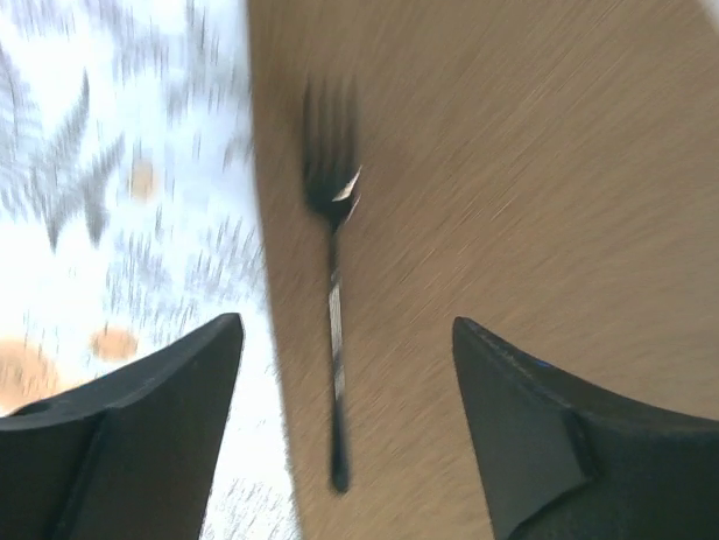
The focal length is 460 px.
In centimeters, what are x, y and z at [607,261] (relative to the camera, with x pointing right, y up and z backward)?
(12.0, 0.4, -22.1)

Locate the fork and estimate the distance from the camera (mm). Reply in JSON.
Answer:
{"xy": [331, 197], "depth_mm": 202}

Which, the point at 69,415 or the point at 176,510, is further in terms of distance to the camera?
the point at 176,510

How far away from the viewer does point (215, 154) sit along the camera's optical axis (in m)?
0.19

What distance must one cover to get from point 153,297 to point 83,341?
4.3cm

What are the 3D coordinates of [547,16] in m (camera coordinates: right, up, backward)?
(0.076, 0.103, -0.185)

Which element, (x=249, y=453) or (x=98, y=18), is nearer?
(x=98, y=18)

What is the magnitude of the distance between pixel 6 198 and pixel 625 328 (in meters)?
0.30

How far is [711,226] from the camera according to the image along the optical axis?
0.719ft

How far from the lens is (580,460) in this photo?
68 mm

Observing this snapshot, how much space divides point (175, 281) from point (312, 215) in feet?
0.24

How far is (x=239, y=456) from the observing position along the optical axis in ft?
0.80

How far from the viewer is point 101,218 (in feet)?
0.65

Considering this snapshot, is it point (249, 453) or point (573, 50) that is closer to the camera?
point (573, 50)

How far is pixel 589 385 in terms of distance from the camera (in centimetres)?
9.0

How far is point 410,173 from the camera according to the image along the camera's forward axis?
201mm

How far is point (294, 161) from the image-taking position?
0.20m

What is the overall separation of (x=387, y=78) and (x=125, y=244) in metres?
0.14
